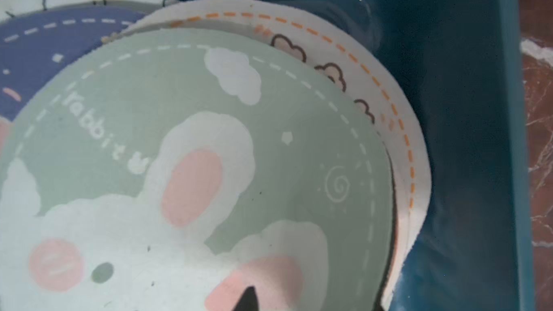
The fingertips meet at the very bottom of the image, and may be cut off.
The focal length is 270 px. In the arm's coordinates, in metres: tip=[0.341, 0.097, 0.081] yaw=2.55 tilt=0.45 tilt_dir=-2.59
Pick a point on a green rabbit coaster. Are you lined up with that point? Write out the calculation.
Green rabbit coaster: pixel (177, 202)
Spot straight below the gripper: (297, 269)
Offset right in the picture ≈ -0.050 m
Offset up in the picture ≈ 0.026 m
Picture right, in the arm's axes = (cos(yaw), sin(yaw)) = (cos(2.55), sin(2.55)) = (-0.830, 0.558)
Picture up, in the arm's axes = (-sin(yaw), cos(yaw)) = (-0.558, -0.830)
Move = offset right * picture right + offset up * picture up = -0.050 * (-0.830, 0.558) + 0.026 * (-0.558, -0.830) = (0.027, -0.049) m
Goal = tip + move = (0.341, 0.097) + (0.027, -0.049) = (0.368, 0.048) m
Distance to move = sqrt(0.027^2 + (-0.049)^2) = 0.056 m
Lined up (within 0.02 m)? 0.056 >= 0.02, so no
